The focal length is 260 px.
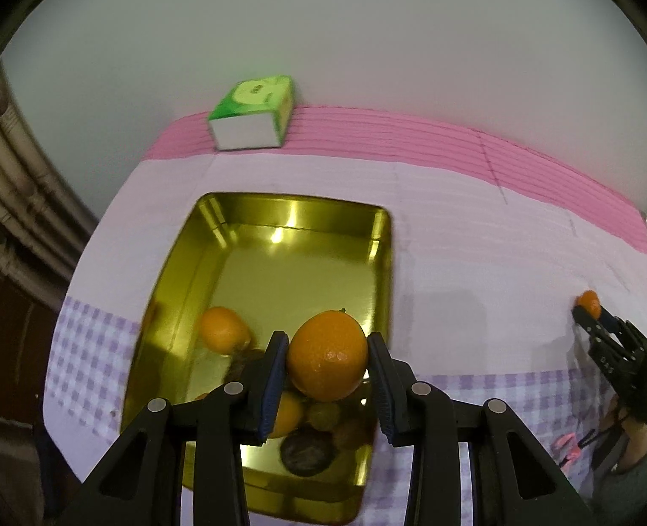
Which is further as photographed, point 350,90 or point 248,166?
point 350,90

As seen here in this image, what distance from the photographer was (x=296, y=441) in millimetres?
142

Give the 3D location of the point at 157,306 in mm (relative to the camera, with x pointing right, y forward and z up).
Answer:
(-131, 174, -33)

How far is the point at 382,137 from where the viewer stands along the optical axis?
0.337 meters

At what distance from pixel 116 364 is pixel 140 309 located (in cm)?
6.5

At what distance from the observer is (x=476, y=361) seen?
0.185m

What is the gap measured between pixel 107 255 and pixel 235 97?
271mm

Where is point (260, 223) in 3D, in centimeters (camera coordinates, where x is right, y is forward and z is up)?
(-6.3, 25.2, 3.9)

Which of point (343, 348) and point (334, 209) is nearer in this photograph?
point (343, 348)

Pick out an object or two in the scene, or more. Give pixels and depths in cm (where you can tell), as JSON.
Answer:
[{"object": "dark round fruit", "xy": [308, 451], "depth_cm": 13.8}, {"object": "green tissue box", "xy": [253, 113], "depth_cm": 27.7}, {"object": "gold tin", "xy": [178, 255], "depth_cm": 19.8}, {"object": "mandarin", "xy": [589, 303]}, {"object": "greenish fruit", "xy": [323, 414], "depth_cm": 15.3}]

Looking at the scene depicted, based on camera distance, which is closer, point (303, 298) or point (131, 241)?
point (303, 298)

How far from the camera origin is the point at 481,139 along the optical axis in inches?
13.46

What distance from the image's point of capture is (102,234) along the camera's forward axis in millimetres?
264

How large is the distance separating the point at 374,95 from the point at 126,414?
500 mm

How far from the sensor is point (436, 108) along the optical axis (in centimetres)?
35.0

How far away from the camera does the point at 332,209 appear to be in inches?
8.60

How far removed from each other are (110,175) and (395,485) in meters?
0.919

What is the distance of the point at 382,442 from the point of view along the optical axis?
15.8 cm
